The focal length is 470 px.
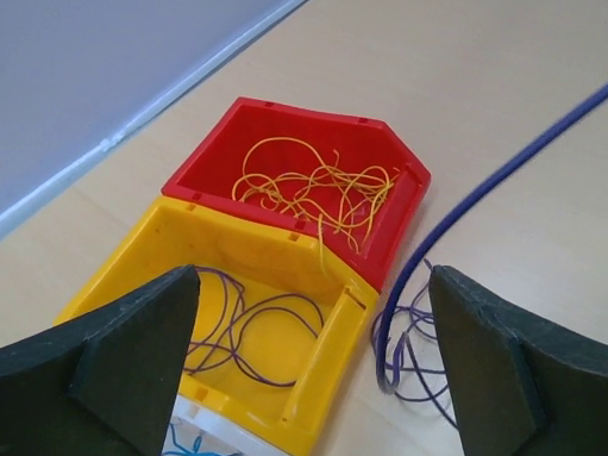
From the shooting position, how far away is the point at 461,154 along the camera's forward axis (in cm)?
43.3

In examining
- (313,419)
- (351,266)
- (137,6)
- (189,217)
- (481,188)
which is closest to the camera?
(313,419)

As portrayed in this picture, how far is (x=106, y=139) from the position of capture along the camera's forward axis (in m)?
0.559

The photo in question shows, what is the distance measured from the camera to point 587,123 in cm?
42.5

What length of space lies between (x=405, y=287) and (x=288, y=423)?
0.140 metres

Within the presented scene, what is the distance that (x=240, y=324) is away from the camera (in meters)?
0.370

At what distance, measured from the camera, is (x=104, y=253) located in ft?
1.465

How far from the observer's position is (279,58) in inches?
23.09

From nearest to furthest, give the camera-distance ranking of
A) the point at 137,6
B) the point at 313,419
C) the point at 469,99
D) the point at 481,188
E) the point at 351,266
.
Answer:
the point at 313,419, the point at 351,266, the point at 481,188, the point at 469,99, the point at 137,6

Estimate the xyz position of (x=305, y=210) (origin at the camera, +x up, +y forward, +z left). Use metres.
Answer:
(0.016, 0.414, -0.002)

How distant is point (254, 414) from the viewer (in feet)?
0.870

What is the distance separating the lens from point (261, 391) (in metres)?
0.333

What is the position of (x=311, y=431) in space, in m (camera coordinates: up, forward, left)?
(-0.123, 0.281, -0.005)

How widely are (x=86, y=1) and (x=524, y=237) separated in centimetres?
47.6

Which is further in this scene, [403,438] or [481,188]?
[481,188]

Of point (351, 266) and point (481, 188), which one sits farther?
point (481, 188)

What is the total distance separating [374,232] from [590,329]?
16.6cm

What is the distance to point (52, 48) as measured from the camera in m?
0.475

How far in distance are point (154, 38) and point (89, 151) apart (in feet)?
0.497

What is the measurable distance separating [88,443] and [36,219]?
48.5cm

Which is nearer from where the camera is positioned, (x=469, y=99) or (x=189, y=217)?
(x=189, y=217)

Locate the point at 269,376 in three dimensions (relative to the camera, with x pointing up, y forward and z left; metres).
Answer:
(-0.107, 0.339, 0.025)

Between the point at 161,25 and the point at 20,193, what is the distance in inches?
9.62
